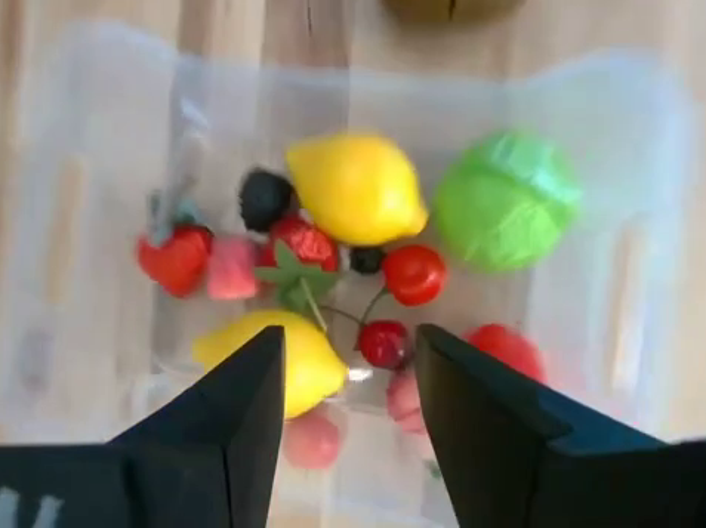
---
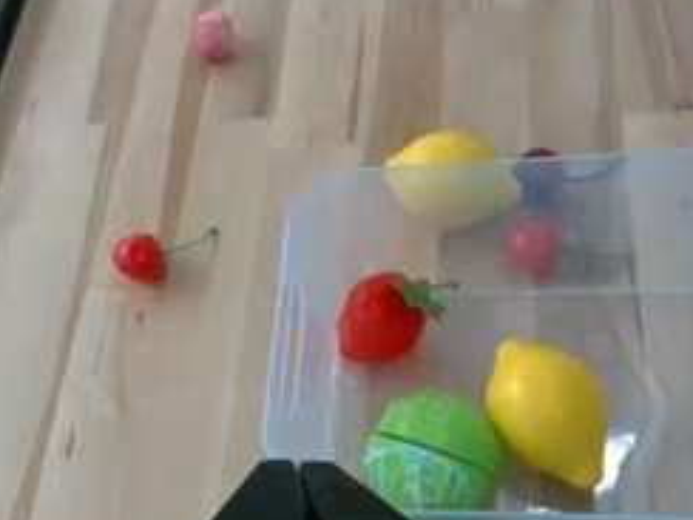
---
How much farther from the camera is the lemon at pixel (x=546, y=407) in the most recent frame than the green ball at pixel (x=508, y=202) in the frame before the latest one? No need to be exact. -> 18 cm
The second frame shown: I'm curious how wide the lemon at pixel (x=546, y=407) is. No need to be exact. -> Around 5 cm
